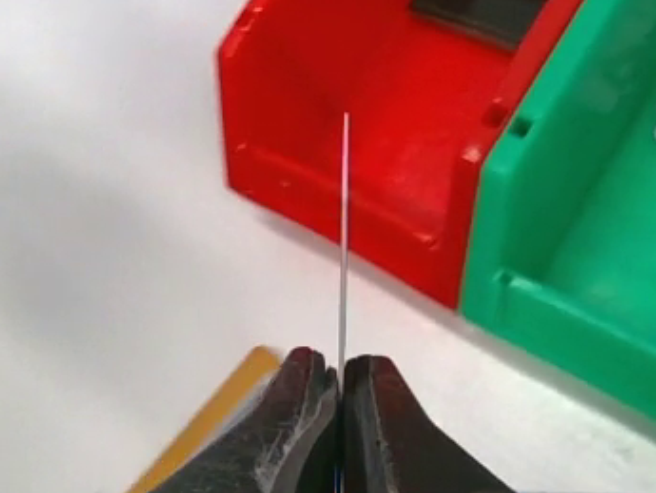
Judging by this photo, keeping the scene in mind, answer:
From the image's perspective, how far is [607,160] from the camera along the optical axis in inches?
12.38

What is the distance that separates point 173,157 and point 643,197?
223mm

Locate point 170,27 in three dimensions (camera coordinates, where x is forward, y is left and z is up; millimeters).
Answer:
(442, 83, 116)

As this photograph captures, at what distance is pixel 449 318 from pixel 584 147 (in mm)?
84

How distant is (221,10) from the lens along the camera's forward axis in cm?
43.1

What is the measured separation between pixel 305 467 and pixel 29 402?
0.336m

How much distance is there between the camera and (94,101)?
447 mm

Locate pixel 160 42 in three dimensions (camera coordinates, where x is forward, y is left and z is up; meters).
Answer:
(0.441, 0.088, 0.108)

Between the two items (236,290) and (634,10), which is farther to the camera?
(236,290)

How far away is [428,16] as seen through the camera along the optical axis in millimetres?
364

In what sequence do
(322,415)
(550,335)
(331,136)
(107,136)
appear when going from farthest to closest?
(107,136) > (331,136) > (550,335) > (322,415)

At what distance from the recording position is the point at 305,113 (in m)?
0.352

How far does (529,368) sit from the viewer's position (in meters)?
0.304

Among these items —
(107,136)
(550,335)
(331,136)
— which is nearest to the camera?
(550,335)

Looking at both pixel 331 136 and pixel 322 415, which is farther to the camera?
pixel 331 136

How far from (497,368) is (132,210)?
20.0cm

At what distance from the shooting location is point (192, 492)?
0.082 metres

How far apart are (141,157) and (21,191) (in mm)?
76

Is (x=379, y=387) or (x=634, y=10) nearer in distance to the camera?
(x=379, y=387)

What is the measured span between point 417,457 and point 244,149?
0.252 metres

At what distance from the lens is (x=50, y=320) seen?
0.407 meters

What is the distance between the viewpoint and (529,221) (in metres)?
0.276

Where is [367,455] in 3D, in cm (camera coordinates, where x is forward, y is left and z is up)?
(9.5, -0.5, -2.4)
